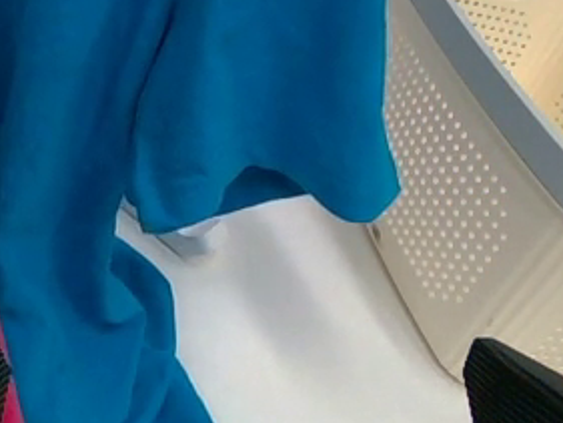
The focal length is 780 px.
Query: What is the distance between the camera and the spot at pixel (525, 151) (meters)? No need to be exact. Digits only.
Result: 0.46
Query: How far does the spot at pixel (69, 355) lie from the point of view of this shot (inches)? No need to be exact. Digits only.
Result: 14
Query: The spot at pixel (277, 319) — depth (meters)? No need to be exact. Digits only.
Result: 0.54
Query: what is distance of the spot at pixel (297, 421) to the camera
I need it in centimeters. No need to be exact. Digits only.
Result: 48
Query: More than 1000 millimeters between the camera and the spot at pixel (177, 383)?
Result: Nope
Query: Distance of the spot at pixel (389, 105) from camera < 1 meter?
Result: Yep
